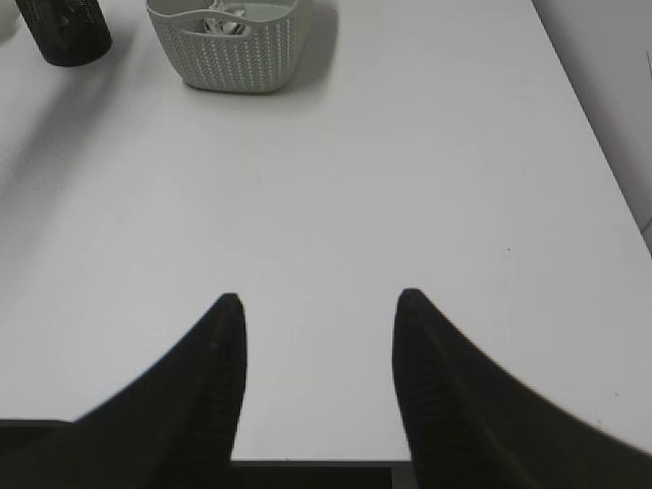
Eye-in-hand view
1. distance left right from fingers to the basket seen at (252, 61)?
Something like 2.4 in left.
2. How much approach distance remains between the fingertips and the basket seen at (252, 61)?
About 16.1 in along the axis.
